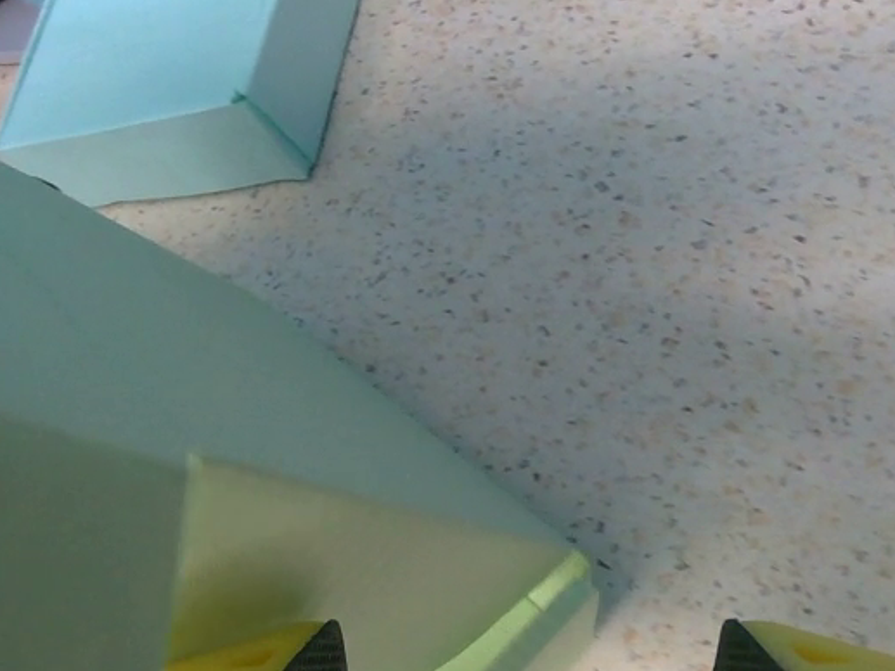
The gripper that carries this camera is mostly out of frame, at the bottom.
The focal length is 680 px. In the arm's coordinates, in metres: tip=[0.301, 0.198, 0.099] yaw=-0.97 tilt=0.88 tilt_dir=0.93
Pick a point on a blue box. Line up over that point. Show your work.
Blue box: at (172, 70)
Spot straight below the gripper: (661, 655)
Error right in the picture ≈ -0.162 m
Error up in the picture ≈ 0.213 m
Picture right, in the arm's axes = (cos(yaw), sin(yaw)) = (cos(-0.97), sin(-0.97)) = (0.565, -0.825)
Picture up, in the arm's axes = (-sin(yaw), cos(yaw)) = (0.825, 0.565)
Move = error right × picture right + error up × picture up = -0.162 × (0.565, -0.825) + 0.213 × (0.825, 0.565) = (0.084, 0.254) m
Target = tip + move = (0.301, 0.198) + (0.084, 0.254) = (0.385, 0.452) m
Distance to move = √(0.084² + 0.254²) = 0.268 m
Lined up before the move (within 0.02 m)? 0.268 ≥ 0.02, so no
